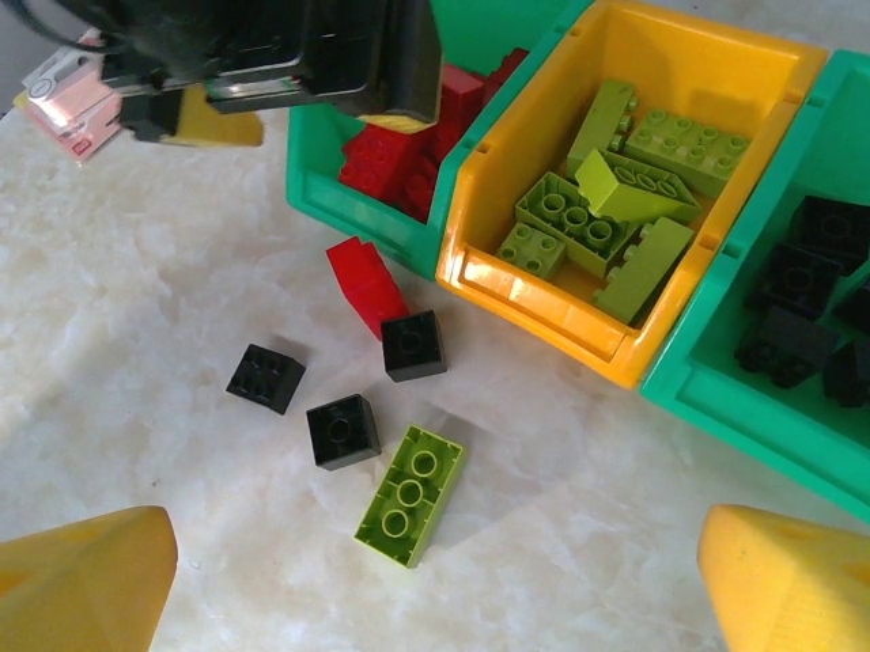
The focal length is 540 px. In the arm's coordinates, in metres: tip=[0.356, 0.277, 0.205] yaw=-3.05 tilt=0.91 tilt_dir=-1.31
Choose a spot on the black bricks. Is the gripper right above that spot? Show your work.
Black bricks: at (341, 429)
Where the gripper would land: (519, 565)
Offset right in the picture ~ -0.088 m
Offset up in the picture ~ 0.068 m
Picture right, in the arm's axes = (cos(yaw), sin(yaw)) = (cos(-3.05), sin(-3.05)) = (-0.996, -0.091)
Picture up, in the arm's axes = (-sin(yaw), cos(yaw)) = (0.091, -0.996)
Move = offset right * picture right + offset up * picture up = -0.088 * (-0.996, -0.091) + 0.068 * (0.091, -0.996) = (0.094, -0.060) m
Goal = tip + move = (0.356, 0.277) + (0.094, -0.060) = (0.450, 0.217) m
Distance to move = sqrt(0.094**2 + (-0.060)**2) = 0.112 m
Lined up (within 0.02 m)? 0.112 >= 0.02, so no
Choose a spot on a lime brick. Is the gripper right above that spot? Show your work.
Lime brick: at (411, 493)
Where the gripper would land: (519, 565)
Offset right in the picture ~ -0.052 m
Offset up in the picture ~ 0.035 m
Picture right, in the arm's axes = (cos(yaw), sin(yaw)) = (cos(-3.05), sin(-3.05)) = (-0.996, -0.091)
Picture up, in the arm's axes = (-sin(yaw), cos(yaw)) = (0.091, -0.996)
Move = offset right * picture right + offset up * picture up = -0.052 * (-0.996, -0.091) + 0.035 * (0.091, -0.996) = (0.055, -0.030) m
Goal = tip + move = (0.356, 0.277) + (0.055, -0.030) = (0.411, 0.247) m
Distance to move = sqrt(0.055**2 + (-0.030)**2) = 0.063 m
Lined up (within 0.02 m)? 0.063 >= 0.02, so no
